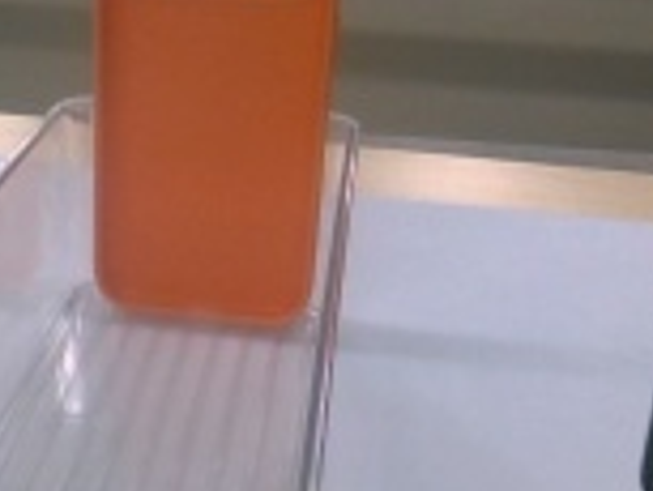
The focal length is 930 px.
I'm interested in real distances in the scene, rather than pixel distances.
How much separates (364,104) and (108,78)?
4.291 ft

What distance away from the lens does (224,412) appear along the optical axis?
0.924ft

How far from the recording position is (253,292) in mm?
317

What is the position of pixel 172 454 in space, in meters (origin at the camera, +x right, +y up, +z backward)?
(-0.044, -0.060, -0.263)

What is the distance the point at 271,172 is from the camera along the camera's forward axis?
0.304 m

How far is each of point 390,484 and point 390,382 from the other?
0.152 feet

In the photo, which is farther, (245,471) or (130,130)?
(130,130)

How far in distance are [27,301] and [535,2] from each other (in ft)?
4.362

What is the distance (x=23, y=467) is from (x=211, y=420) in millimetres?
58

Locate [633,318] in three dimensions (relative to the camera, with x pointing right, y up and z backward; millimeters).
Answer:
(103, -25, -352)

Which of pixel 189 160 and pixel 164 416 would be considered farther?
pixel 189 160

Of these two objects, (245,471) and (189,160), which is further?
(189,160)

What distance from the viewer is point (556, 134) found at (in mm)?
1592

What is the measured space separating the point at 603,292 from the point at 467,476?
12.1 centimetres

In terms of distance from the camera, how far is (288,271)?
0.314m

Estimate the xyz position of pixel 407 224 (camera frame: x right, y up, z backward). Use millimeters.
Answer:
(31, 9, -401)

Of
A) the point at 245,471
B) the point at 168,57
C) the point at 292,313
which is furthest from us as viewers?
the point at 292,313

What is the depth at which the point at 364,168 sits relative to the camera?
0.495 m

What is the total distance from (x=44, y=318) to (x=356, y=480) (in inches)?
4.50

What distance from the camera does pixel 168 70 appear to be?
294 millimetres

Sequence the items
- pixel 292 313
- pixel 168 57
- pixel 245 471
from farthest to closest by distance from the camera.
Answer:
pixel 292 313 > pixel 168 57 > pixel 245 471

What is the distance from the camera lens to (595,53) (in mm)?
1526

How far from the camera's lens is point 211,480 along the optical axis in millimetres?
256
